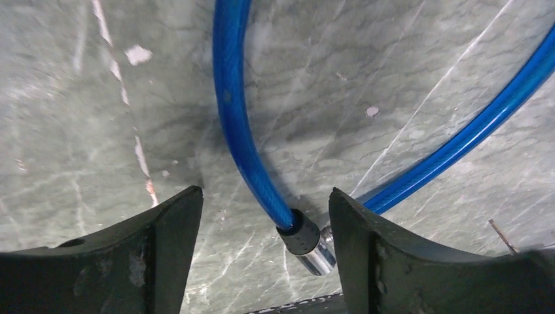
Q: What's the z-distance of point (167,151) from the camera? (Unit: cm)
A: 13.6 centimeters
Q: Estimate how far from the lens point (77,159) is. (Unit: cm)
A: 12.7 centimeters
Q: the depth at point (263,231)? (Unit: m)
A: 0.196 meters
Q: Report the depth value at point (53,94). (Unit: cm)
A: 10.7 centimeters
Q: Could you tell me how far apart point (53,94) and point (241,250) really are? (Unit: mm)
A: 147 millimeters
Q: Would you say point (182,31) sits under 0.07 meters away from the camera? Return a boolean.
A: False
